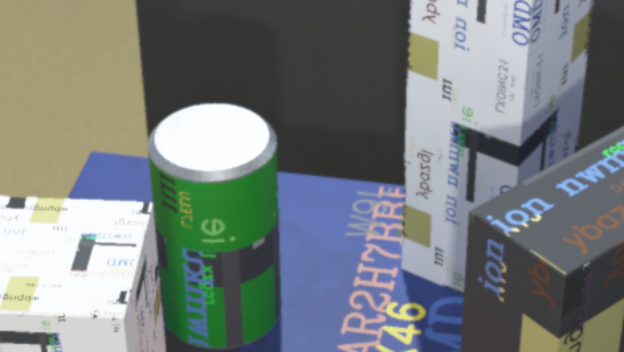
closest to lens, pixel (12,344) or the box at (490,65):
Pixel (12,344)
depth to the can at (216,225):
33 in
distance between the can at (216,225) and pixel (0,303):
9 in
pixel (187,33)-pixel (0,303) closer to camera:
Pixel (0,303)
